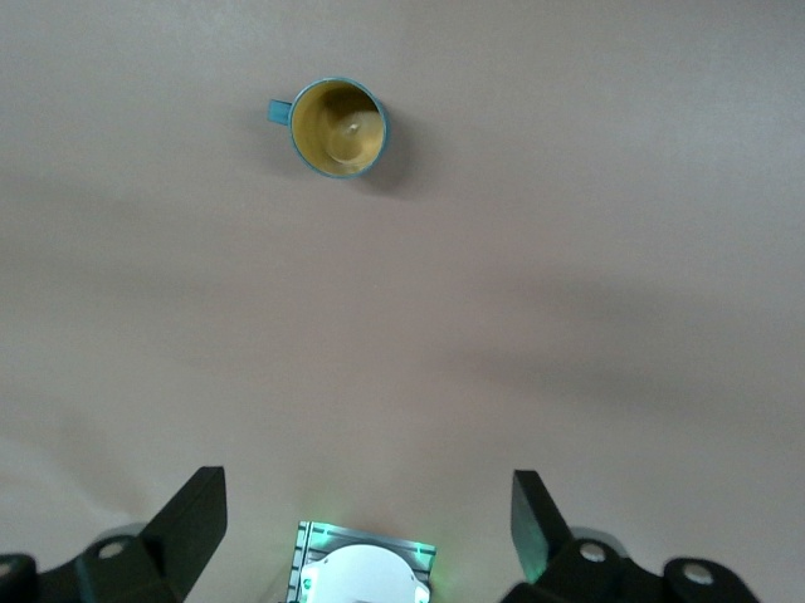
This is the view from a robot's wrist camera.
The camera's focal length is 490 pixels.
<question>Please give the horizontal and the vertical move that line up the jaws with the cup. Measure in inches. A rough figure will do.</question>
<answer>2 in to the left, 8 in up.</answer>
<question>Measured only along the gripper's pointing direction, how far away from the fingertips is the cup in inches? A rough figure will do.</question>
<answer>14 in.</answer>
